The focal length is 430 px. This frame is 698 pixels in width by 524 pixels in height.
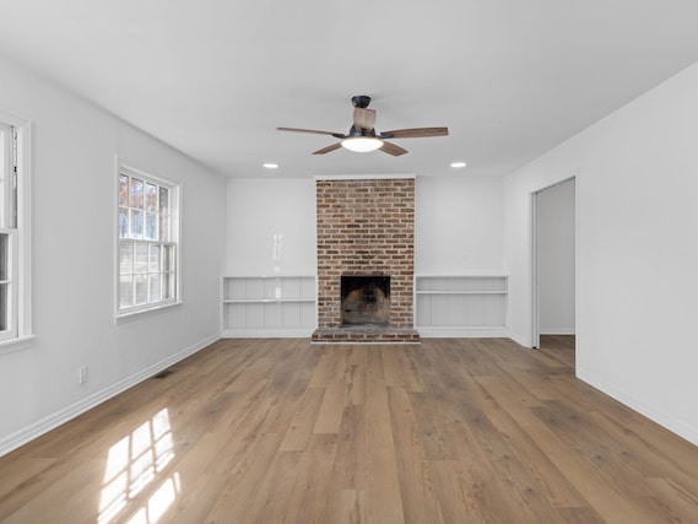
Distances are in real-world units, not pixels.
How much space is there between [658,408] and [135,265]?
15.2 feet

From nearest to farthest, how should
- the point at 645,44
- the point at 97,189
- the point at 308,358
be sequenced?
1. the point at 645,44
2. the point at 97,189
3. the point at 308,358

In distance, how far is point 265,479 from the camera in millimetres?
2317

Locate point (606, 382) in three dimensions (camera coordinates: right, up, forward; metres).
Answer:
(2.27, -1.06, 3.67)

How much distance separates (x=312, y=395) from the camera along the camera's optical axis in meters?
3.73

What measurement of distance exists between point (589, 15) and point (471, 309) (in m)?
4.79

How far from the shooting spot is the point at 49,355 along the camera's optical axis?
305cm

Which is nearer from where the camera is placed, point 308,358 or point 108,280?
point 108,280

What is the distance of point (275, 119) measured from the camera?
378cm

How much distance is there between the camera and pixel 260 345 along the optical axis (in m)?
5.95

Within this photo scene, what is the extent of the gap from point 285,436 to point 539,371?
2.89 meters

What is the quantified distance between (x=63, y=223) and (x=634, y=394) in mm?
4530

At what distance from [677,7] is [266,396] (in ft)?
12.3

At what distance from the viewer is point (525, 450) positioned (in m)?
2.59

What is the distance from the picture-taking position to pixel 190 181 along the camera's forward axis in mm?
5329

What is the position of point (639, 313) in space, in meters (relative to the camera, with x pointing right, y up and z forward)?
(2.26, -0.40, 3.24)

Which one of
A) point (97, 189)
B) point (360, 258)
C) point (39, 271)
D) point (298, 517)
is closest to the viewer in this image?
point (298, 517)

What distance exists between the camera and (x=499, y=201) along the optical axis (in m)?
6.51

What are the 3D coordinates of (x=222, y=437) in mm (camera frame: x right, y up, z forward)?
(-835, -1163, 2861)

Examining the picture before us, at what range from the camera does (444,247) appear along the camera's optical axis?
653 cm

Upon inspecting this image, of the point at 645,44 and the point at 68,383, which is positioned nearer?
the point at 645,44

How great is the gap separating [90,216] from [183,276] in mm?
1755

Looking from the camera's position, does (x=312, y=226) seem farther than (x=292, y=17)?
Yes
